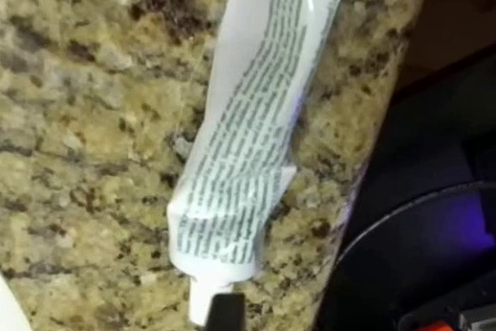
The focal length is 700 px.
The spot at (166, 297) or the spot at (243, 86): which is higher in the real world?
the spot at (243, 86)
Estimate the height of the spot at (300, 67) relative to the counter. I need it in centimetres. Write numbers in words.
four centimetres
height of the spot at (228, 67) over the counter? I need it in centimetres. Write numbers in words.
two centimetres
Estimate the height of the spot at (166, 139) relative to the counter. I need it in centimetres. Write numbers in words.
zero centimetres
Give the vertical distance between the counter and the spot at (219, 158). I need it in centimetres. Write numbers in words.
three centimetres
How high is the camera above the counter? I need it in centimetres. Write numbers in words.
twenty-five centimetres
